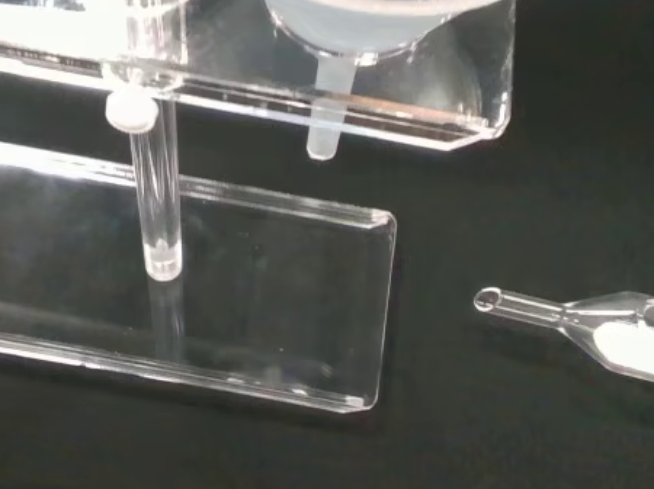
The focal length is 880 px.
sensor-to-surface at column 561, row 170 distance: 44.0 centimetres
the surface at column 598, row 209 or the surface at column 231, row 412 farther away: the surface at column 598, row 209
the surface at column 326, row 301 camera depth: 38.9 centimetres
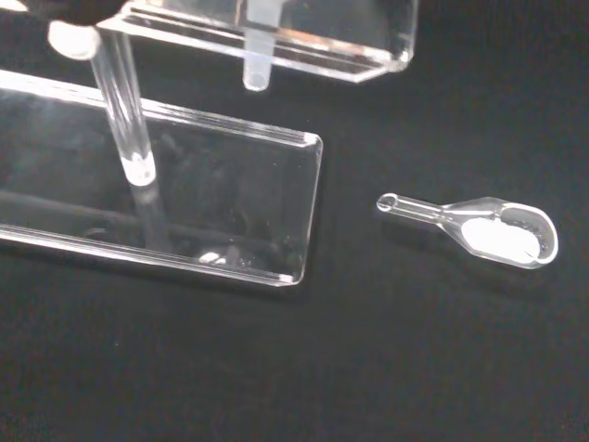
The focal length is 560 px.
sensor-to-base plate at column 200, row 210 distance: 32.0 centimetres
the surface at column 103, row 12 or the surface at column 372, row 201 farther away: the surface at column 372, row 201
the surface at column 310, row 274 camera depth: 31.6 centimetres
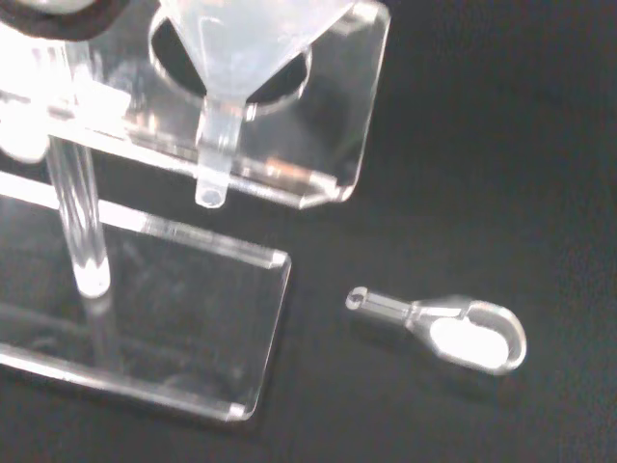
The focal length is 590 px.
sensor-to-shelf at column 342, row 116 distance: 17.0 centimetres
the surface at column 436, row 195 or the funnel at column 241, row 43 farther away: the surface at column 436, row 195
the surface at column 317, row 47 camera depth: 17.5 centimetres
